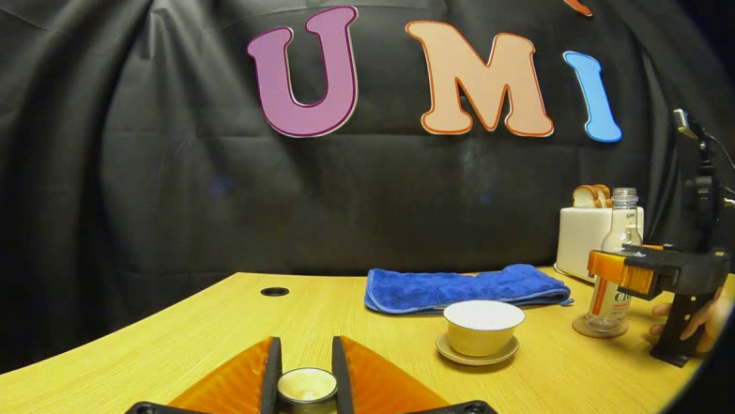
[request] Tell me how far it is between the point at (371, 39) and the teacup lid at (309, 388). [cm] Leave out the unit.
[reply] 71.1
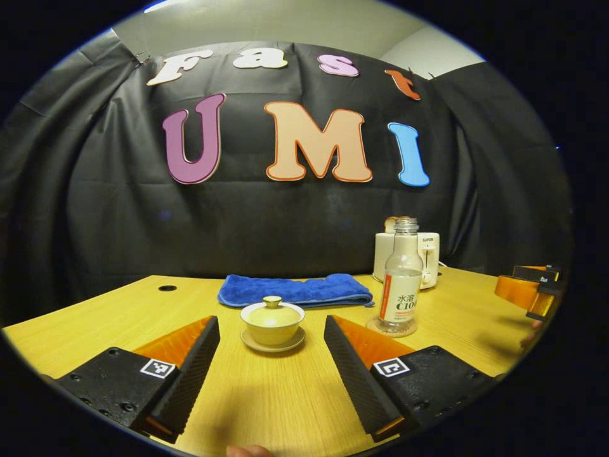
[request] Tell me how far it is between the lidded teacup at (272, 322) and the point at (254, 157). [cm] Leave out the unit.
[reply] 52.5
